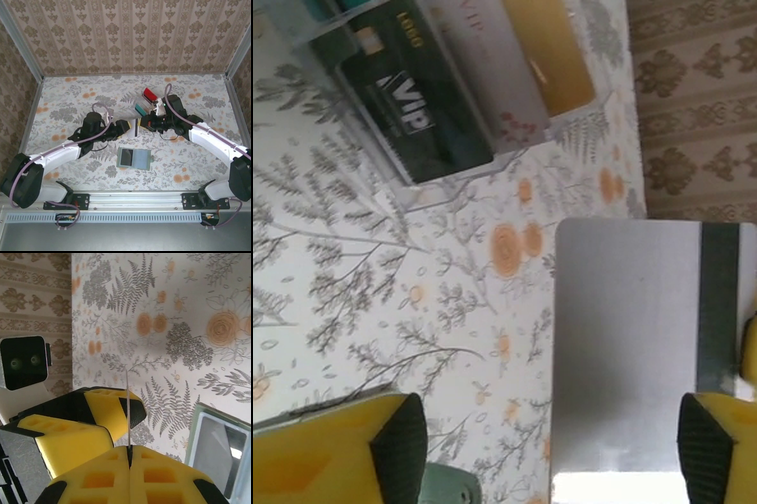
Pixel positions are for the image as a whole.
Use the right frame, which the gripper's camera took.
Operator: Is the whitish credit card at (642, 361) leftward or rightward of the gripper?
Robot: right
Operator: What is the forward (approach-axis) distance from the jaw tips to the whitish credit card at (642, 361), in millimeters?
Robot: 16
